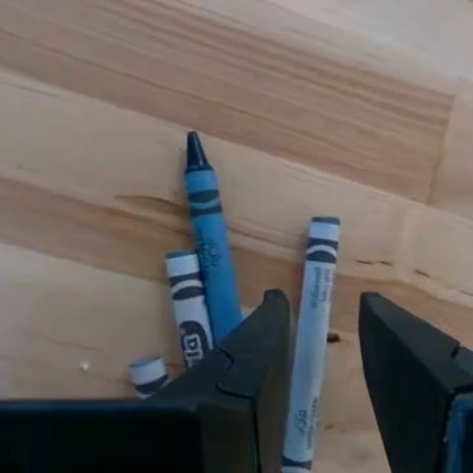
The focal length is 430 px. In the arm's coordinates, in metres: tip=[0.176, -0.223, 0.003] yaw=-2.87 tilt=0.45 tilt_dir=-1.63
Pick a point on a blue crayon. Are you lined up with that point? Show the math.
Blue crayon: at (201, 181)
Spot straight below the gripper: (320, 304)
Error right in the image ~ -0.033 m
Error up in the image ~ 0.033 m
Image right, in the arm's axes = (cos(yaw), sin(yaw)) = (cos(-2.87), sin(-2.87)) = (-0.963, -0.268)
Image up, in the arm's axes = (-sin(yaw), cos(yaw)) = (0.268, -0.963)
Move = error right * image right + error up * image up = -0.033 * (-0.963, -0.268) + 0.033 * (0.268, -0.963) = (0.041, -0.023) m
New position = tip + move = (0.176, -0.223) + (0.041, -0.023) = (0.217, -0.246) m
Distance to move = sqrt(0.041**2 + (-0.023)**2) = 0.047 m
Lined up (within 0.02 m)? 0.047 >= 0.02, so no
